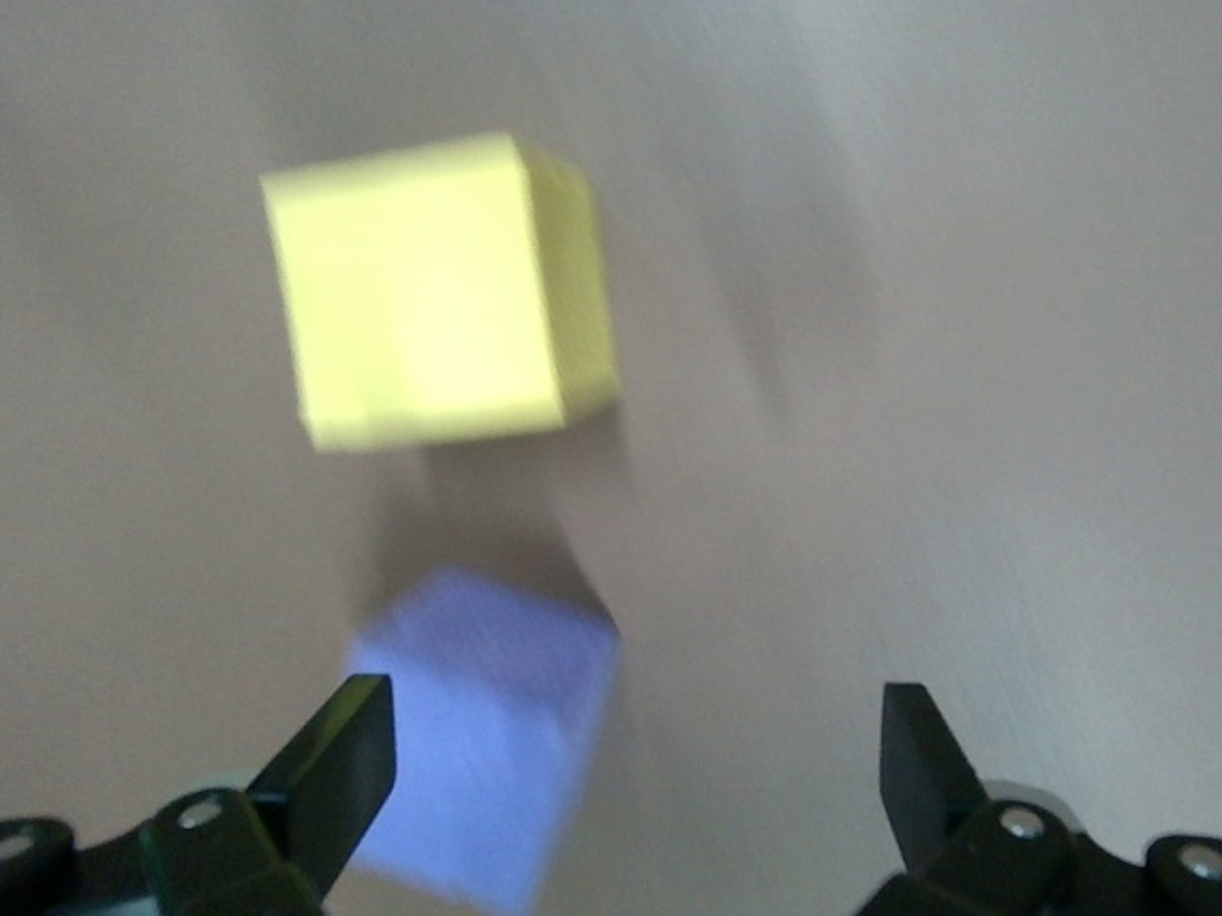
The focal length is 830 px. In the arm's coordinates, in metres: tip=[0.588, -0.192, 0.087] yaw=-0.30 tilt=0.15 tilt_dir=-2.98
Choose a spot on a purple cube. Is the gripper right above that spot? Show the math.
Purple cube: at (501, 670)
Where the gripper would land: (697, 568)
Gap right in the image ≈ -0.051 m
Gap up in the image ≈ -0.020 m
Image right, in the arm's axes = (cos(yaw), sin(yaw)) = (cos(-0.30), sin(-0.30)) = (0.955, -0.296)
Image up, in the arm's axes = (-sin(yaw), cos(yaw)) = (0.296, 0.955)
Move = gap right × image right + gap up × image up = -0.051 × (0.955, -0.296) + (-0.020) × (0.296, 0.955) = (-0.055, -0.004) m
Goal = tip + move = (0.588, -0.192) + (-0.055, -0.004) = (0.533, -0.196) m
Distance to move = √((-0.055)² + (-0.004)²) = 0.055 m
Lined up (within 0.02 m)? 0.055 ≥ 0.02, so no
